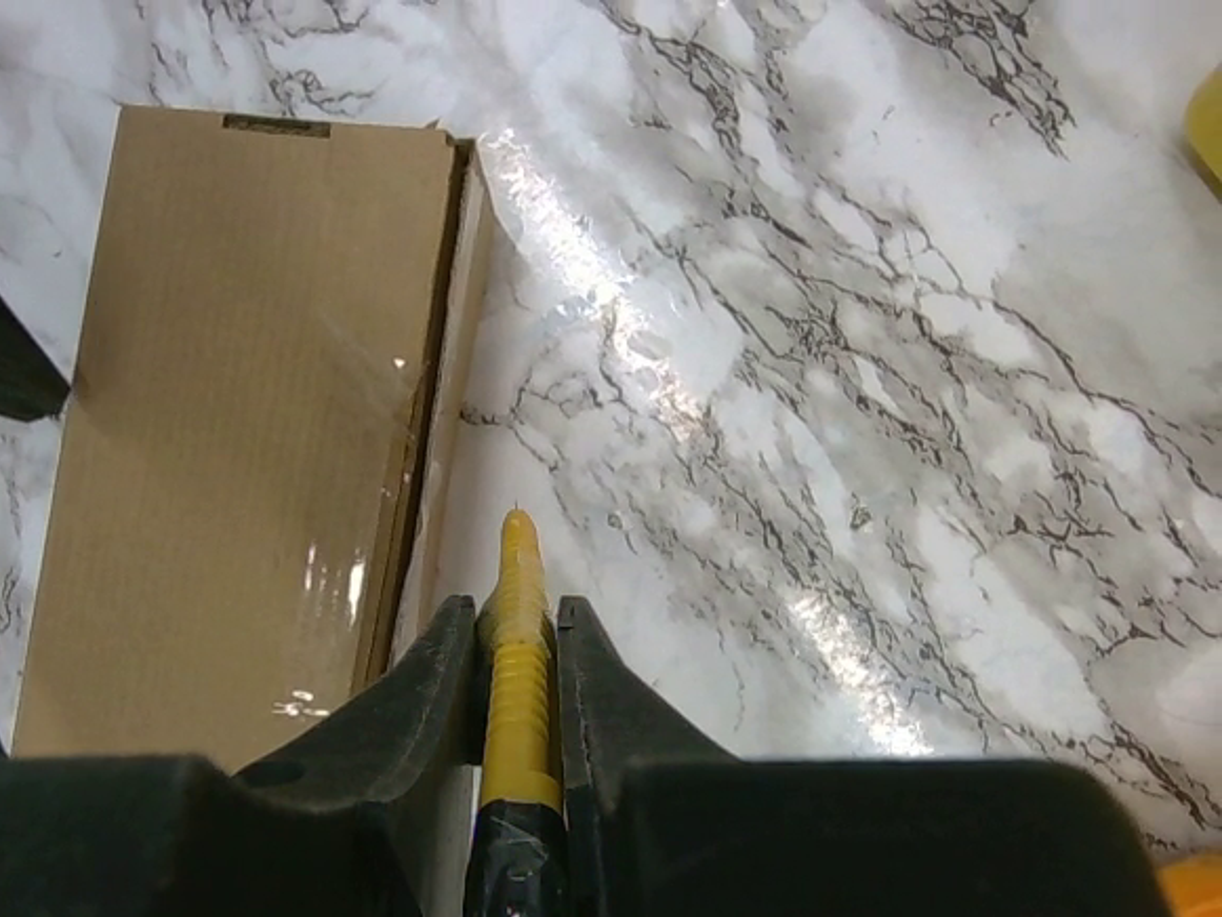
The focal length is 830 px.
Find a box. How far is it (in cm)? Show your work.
Pixel: (284, 295)
Opposite edges: (67, 416), (441, 476)
Span in the image = sqrt((441 - 67)^2 + (476 - 416)^2) = 379 px
Actual span ≈ 10.0 cm
Distance = focal length * actual span / span in the image = 830 * 10.0 / 379 = 21.9 cm
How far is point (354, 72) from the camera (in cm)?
26.4
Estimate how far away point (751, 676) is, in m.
0.238
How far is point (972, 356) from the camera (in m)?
0.233
